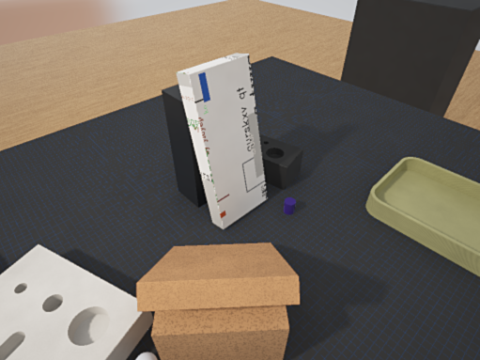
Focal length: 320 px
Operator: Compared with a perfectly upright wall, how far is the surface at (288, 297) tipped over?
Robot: 43 degrees
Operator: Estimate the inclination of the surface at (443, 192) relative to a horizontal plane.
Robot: 0 degrees
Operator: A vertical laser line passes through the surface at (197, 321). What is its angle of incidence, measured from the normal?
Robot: 0 degrees
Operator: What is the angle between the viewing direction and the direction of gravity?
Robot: 50 degrees
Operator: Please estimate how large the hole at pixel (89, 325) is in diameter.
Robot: 3.7 cm
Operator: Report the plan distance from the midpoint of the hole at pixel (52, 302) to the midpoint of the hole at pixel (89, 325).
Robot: 4.8 cm
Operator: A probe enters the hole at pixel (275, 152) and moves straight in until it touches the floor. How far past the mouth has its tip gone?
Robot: 1.2 cm
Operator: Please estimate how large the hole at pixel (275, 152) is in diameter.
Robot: 2.8 cm
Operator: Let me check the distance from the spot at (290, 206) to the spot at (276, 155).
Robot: 9.8 cm
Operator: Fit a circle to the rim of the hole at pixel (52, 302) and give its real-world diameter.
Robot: 1.9 cm
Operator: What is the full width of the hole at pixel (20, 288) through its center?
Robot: 1.2 cm
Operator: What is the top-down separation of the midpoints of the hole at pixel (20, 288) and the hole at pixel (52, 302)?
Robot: 4.2 cm
